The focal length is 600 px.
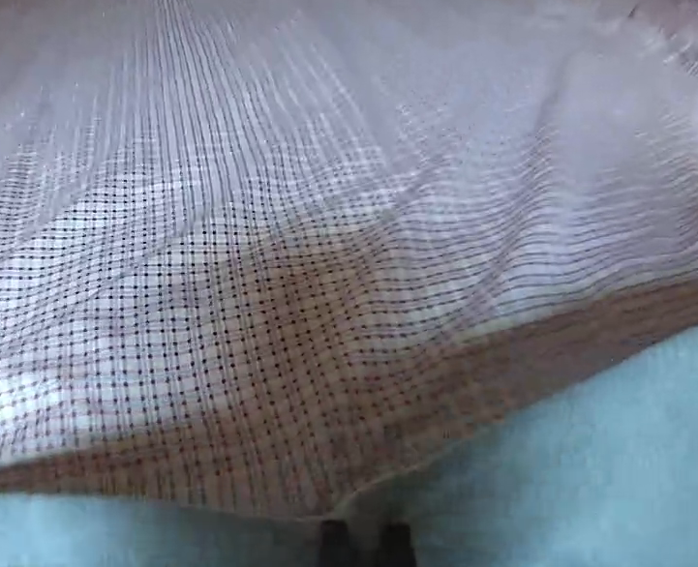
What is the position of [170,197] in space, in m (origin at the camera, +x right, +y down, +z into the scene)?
(-0.105, -0.053, 0.340)

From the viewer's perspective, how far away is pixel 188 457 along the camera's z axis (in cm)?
21.3

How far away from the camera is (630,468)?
14.0 cm

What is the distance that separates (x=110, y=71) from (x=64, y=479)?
428 millimetres

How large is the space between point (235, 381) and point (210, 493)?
5.2 centimetres

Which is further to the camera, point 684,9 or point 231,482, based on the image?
point 684,9

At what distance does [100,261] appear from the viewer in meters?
0.295

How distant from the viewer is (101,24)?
63.4 centimetres

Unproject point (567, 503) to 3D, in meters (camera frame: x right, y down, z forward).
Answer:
(0.056, 0.054, 0.136)

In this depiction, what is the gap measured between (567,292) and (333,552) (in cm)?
21.5

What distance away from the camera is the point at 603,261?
0.297m

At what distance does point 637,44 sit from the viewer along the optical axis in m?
0.588

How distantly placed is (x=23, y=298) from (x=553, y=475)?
0.261 metres

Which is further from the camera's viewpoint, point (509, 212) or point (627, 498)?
point (509, 212)

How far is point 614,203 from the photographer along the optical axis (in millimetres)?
337

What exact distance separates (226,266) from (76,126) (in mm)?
232

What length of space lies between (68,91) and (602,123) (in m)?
0.451

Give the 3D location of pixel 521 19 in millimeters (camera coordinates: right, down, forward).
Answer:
(191, -307, 610)

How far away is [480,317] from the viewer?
0.266m

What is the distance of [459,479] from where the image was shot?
138mm

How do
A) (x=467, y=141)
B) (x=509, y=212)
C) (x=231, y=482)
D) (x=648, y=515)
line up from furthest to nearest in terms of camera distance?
(x=467, y=141) > (x=509, y=212) > (x=231, y=482) > (x=648, y=515)

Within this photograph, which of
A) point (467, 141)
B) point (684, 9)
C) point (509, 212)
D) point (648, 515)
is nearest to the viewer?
point (648, 515)

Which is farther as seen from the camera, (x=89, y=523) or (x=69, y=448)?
(x=69, y=448)
